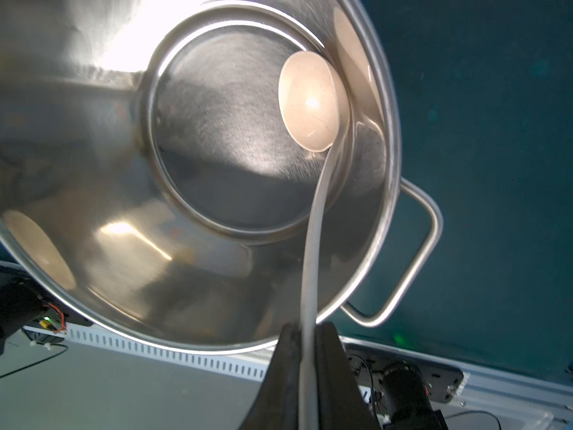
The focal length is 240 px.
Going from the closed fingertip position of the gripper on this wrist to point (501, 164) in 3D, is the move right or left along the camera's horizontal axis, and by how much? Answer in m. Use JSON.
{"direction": "right", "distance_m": 0.259}

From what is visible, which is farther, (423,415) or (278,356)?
(423,415)

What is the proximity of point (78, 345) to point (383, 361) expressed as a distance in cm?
52.2

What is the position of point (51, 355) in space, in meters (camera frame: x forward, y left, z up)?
(0.460, 0.413, -0.229)

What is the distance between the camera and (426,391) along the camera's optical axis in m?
0.413

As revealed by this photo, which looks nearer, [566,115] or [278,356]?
[278,356]

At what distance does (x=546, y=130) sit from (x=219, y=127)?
395 mm

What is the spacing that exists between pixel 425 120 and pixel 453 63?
2.41 inches

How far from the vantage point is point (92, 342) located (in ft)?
1.441

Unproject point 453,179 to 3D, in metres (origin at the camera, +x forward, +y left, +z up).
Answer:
(0.294, -0.214, 0.043)

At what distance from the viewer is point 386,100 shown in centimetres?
12.2

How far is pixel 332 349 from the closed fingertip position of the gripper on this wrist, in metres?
0.019

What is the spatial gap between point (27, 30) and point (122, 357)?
0.454 metres

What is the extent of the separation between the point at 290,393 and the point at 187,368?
464 mm

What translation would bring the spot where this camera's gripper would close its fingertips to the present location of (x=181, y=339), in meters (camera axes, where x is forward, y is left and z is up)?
(0.101, 0.092, -0.042)

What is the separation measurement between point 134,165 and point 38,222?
0.120 metres

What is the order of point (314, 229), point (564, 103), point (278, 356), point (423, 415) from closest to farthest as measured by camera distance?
point (278, 356) < point (314, 229) < point (564, 103) < point (423, 415)

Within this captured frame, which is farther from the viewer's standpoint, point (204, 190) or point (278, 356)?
point (204, 190)

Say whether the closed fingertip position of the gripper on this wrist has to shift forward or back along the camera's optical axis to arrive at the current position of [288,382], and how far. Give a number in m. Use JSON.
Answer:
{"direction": "back", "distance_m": 0.029}

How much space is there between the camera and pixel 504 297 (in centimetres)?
34.3

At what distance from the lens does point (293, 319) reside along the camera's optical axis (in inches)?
7.97

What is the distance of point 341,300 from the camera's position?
6.57 inches

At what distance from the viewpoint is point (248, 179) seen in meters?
0.317

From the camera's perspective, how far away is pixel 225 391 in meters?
0.453

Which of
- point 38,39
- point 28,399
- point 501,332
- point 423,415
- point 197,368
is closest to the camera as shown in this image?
point 38,39

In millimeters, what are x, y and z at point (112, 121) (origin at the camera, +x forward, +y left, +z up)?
(250, 174, 88)

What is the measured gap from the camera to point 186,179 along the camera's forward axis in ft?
1.063
